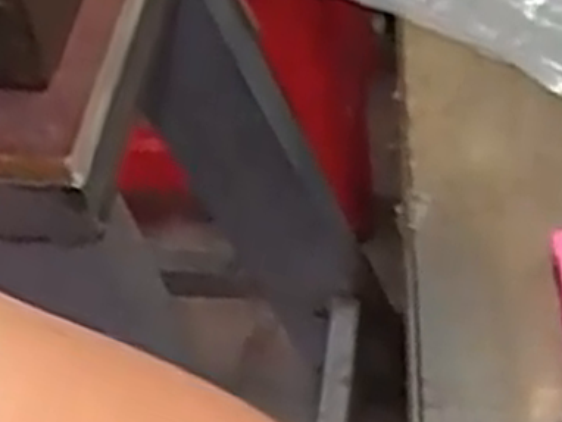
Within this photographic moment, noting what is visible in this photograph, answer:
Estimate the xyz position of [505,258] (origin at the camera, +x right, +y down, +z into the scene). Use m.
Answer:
(0.093, 0.020, 0.481)

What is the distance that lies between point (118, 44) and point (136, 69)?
0.033 meters

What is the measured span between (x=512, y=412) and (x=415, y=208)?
108 millimetres

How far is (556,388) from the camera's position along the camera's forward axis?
43.7 cm

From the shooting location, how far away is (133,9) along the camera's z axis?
0.683m

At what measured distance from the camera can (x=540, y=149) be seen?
0.515 metres

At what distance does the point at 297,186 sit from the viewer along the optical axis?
1.028 metres

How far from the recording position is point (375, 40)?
1.500 meters

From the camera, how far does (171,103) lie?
0.961 metres

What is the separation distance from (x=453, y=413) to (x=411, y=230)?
0.091 meters

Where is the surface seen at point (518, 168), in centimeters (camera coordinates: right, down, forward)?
(10.4, -1.9, 50.9)

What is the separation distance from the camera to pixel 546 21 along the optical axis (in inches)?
22.50

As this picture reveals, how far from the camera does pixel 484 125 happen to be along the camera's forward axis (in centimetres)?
52.4

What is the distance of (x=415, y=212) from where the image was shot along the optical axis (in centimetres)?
50.2

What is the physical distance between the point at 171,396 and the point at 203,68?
616 mm

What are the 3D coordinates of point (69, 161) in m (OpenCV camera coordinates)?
(-0.102, -0.025, 0.592)
